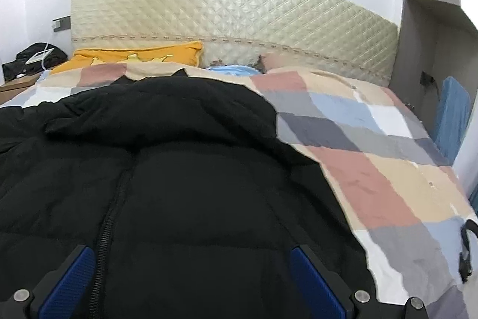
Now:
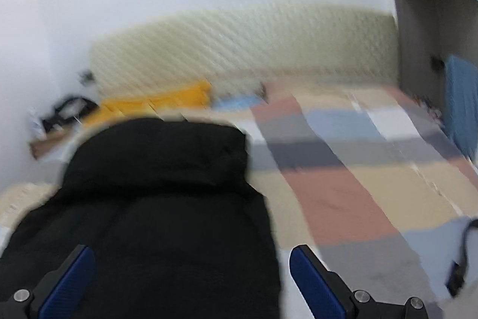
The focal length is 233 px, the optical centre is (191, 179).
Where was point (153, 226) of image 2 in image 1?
[196, 191]
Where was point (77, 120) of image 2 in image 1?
[44, 69]
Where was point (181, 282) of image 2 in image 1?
[274, 276]
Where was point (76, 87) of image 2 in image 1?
[47, 33]
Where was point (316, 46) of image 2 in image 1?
[320, 31]
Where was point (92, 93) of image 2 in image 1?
[63, 41]
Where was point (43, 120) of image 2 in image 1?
[4, 67]
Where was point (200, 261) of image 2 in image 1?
[282, 243]
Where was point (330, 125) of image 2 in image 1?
[334, 108]
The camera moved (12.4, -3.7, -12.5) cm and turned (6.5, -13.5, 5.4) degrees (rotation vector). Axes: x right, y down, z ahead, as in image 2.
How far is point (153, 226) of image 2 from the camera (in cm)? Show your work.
Match in image 1: (196, 191)
Lens distortion: small
With the camera's turn undone = (196, 191) rotated by (-6.5, 13.5, -5.4) degrees = (255, 216)
Shift in x = 255 - 153 = 102 px
Pixels from centre = 255 - 191 = 64 px
Depth = (focal length * move right - pixels from centre * move ahead) / shift = (233 * 12.4 - 64 * (-12.5)) / 102 = (2889.2 - (-800)) / 102 = 3689.2 / 102 = 36.2 cm
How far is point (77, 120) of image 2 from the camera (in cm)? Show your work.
Match in image 1: (44, 69)
Lens distortion: too large to triangulate
Estimated depth: about 127.1 cm
